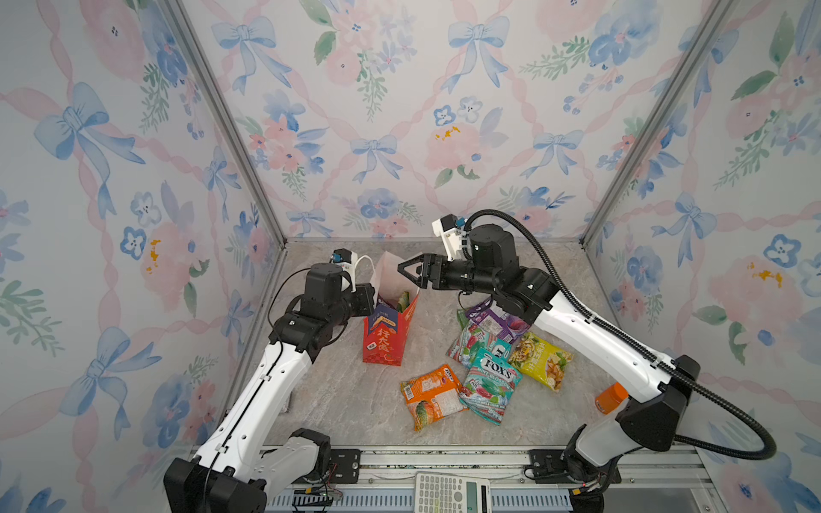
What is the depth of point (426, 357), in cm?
93.4
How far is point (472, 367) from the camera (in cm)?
88.0
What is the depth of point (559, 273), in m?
1.13
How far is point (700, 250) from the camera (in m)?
0.76
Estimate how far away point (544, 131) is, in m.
0.95
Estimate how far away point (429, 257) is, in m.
0.58
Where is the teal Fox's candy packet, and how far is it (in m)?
(491, 381), 0.852 m
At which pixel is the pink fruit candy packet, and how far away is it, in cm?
(469, 337), 93.4 cm
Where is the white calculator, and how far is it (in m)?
(435, 493), 0.711 m
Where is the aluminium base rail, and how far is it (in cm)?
(371, 478), 74.0 cm
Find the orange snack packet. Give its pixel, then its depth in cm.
(437, 394), 84.0 cm
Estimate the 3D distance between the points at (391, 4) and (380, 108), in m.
0.23
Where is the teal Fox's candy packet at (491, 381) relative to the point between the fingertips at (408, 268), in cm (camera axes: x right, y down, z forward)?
21.8, 29.8, 18.0
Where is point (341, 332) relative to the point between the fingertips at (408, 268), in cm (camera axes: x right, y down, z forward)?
-13.9, 13.4, -0.3
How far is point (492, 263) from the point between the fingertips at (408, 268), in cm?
20.4
